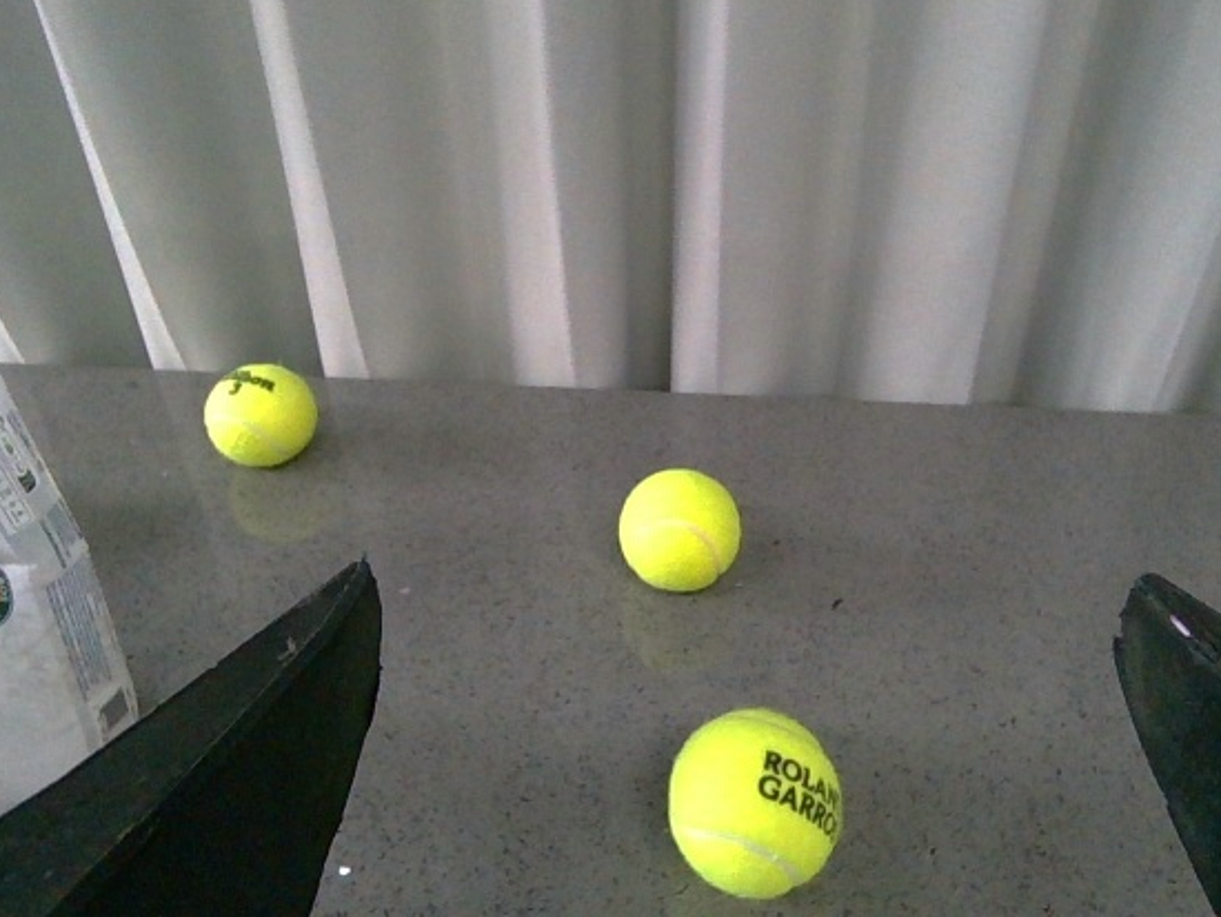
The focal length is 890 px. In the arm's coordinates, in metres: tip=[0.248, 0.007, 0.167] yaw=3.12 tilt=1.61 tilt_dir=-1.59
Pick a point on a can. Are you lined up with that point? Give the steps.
Can: pixel (43, 689)
Spot straight below the gripper: below the image
Offset right in the image ≈ -0.252 m
Offset up in the image ≈ 0.166 m
Image right, in the arm's axes = (cos(yaw), sin(yaw)) = (cos(3.12), sin(3.12)) = (-1.000, 0.022)
Image up, in the arm's axes = (-sin(yaw), cos(yaw)) = (-0.022, -1.000)
Move = offset right · image right + offset up · image up = -0.252 · (-1.000, 0.022) + 0.166 · (-0.022, -1.000) = (0.248, -0.172) m
Target = tip + move = (0.248, 0.007) + (0.248, -0.172) = (0.496, -0.165) m
Length of the move = √(0.248² + (-0.172)²) = 0.302 m
Lined up (within 0.02 m)? 0.302 ≥ 0.02, so no
